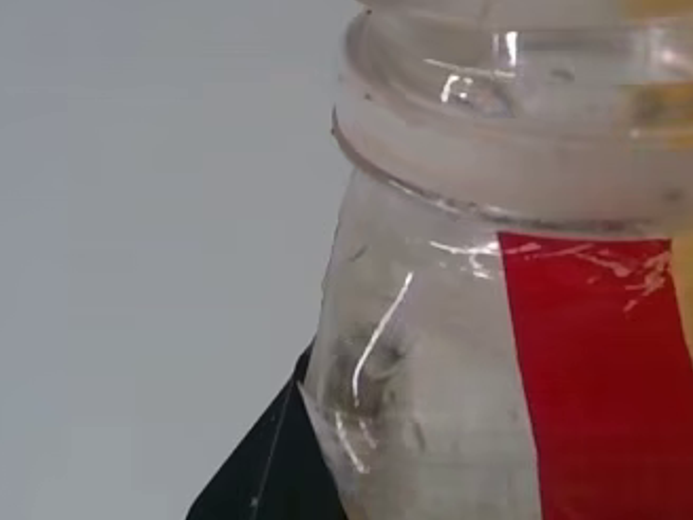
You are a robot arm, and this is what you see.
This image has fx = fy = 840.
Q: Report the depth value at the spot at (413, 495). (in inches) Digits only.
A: 2.6
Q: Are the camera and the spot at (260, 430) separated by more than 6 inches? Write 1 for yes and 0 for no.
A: 0
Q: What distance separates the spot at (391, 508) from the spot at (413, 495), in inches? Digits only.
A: 0.1
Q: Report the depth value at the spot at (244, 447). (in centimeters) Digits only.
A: 7.3
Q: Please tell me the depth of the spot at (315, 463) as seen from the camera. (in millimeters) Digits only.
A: 70
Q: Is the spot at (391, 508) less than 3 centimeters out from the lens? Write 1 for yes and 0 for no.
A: 0
